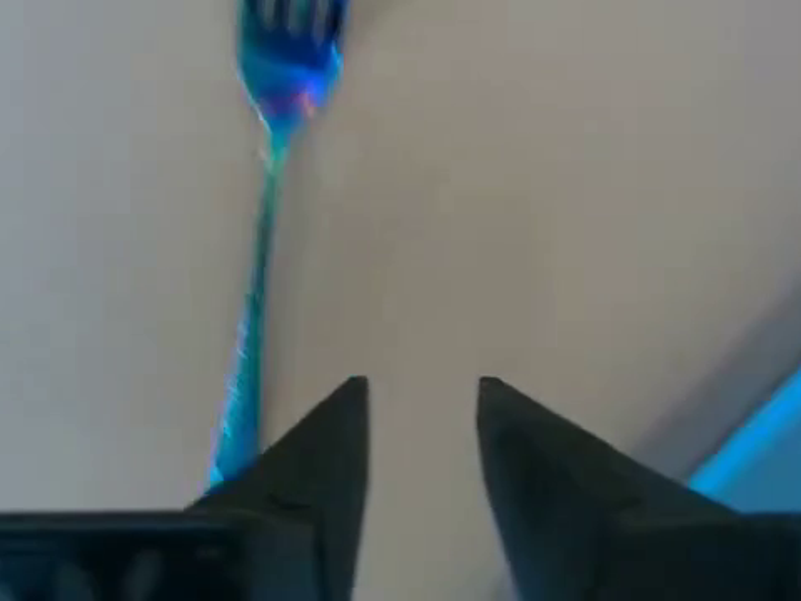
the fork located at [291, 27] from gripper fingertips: 9.1 cm
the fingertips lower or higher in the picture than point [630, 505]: higher
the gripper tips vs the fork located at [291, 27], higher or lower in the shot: lower
